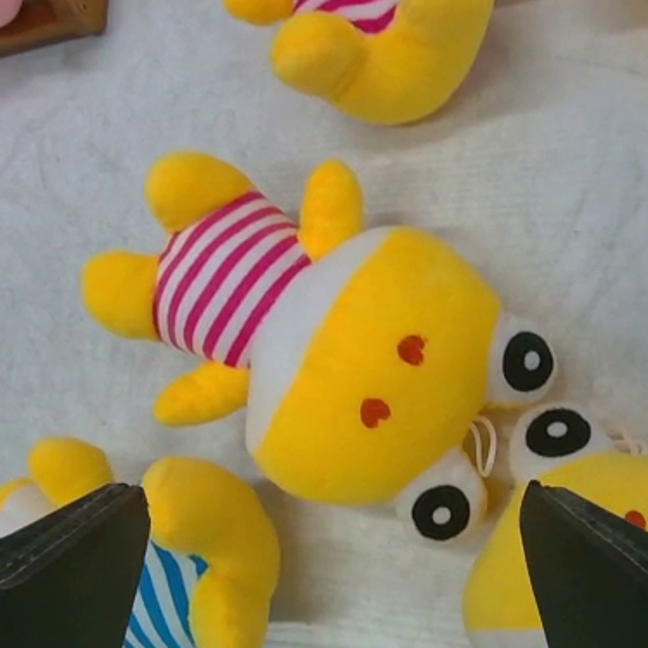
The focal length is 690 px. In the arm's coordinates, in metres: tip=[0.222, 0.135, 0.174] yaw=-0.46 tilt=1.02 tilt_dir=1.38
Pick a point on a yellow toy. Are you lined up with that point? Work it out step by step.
Yellow toy: pixel (212, 558)
Going straight down, the gripper lands at: (451, 483)
Offset right in the picture ~ -0.098 m
Offset up in the picture ~ -0.033 m
Picture right, in the arm's axes = (cos(yaw), sin(yaw)) = (cos(-0.46), sin(-0.46)) = (0.896, -0.444)
Picture up, in the arm's axes = (-sin(yaw), cos(yaw)) = (0.444, 0.896)
Move = offset right * picture right + offset up * picture up = -0.098 * (0.896, -0.444) + (-0.033) * (0.444, 0.896) = (-0.102, 0.014) m
Goal = tip + move = (0.222, 0.135) + (-0.102, 0.014) = (0.120, 0.149) m
Length of the move = sqrt((-0.102)**2 + 0.014**2) = 0.103 m
Lined up (within 0.02 m)? 0.103 >= 0.02, so no
